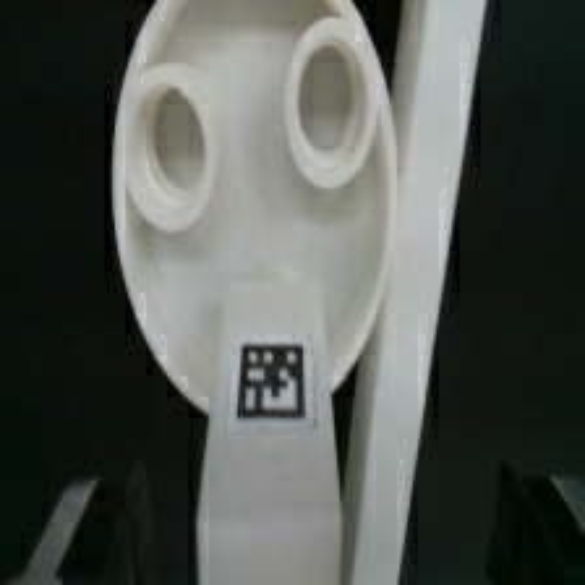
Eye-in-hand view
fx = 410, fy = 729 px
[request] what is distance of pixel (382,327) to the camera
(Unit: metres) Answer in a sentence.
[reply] It's about 0.160 m away.
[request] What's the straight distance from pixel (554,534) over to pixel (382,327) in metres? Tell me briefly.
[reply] About 0.092 m.
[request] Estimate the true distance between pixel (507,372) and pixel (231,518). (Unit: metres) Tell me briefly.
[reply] 0.151 m or so.
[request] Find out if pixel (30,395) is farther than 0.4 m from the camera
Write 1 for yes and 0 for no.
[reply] 0
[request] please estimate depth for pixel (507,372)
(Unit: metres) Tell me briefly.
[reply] Roughly 0.197 m from the viewpoint.
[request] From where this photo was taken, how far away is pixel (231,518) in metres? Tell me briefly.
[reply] Looks like 0.101 m.
